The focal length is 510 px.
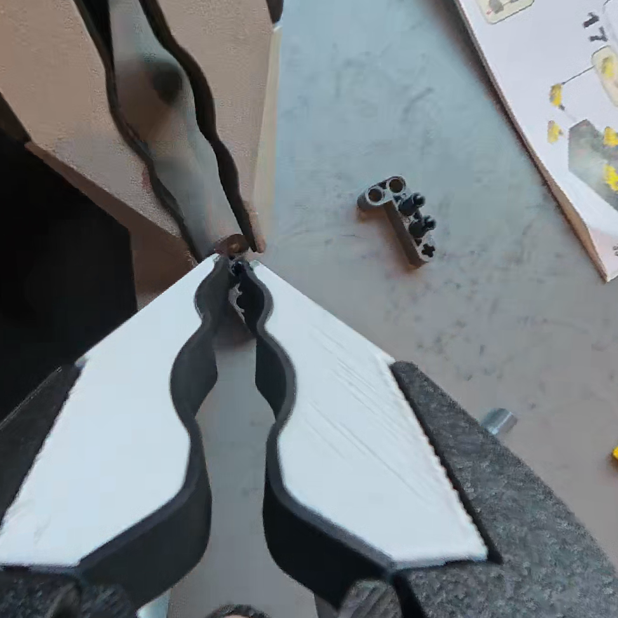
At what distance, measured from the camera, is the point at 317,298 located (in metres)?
0.174

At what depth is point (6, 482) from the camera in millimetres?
67

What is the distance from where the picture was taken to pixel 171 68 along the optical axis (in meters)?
0.170

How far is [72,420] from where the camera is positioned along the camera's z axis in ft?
0.259

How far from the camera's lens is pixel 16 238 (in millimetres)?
273

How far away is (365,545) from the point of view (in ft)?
0.218

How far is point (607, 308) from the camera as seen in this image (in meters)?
0.200

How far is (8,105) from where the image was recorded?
0.356 ft

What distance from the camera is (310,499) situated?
2.81 inches
